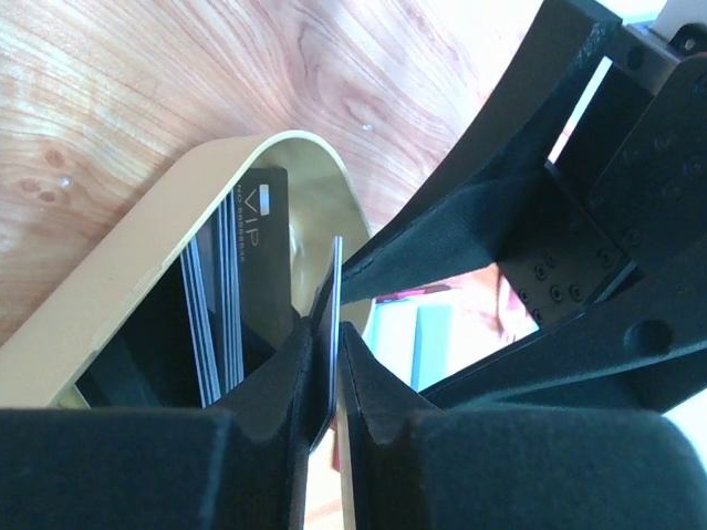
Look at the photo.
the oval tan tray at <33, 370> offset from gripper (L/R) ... Left 0.07 meters.
